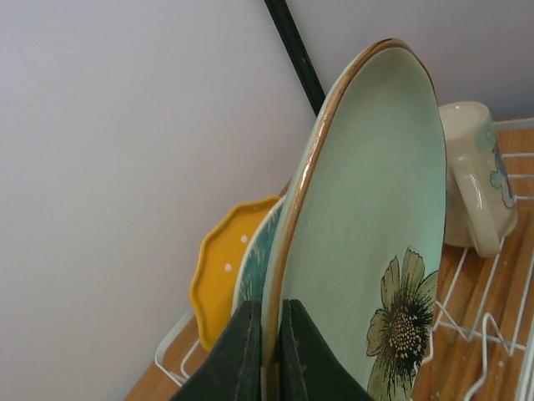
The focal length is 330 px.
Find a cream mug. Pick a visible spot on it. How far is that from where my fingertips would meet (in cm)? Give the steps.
Where the fingertips would meet: pixel (268, 321), depth ≈ 9.5 cm
Cream mug: pixel (481, 215), depth ≈ 30.6 cm
Forward = object depth − fingertip depth = 30.6 − 9.5 = 21.1 cm
Right of the fingertips ≈ 20.4 cm
Down from the fingertips ≈ -2.2 cm
Distance = √(forward² + right² + down²) = √(21.1² + 20.4² + (-2.2)²) = 29.4 cm
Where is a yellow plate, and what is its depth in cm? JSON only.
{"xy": [223, 246], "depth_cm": 34.2}
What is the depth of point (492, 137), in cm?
31.1
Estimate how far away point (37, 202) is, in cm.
41.4
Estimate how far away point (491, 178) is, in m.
0.319
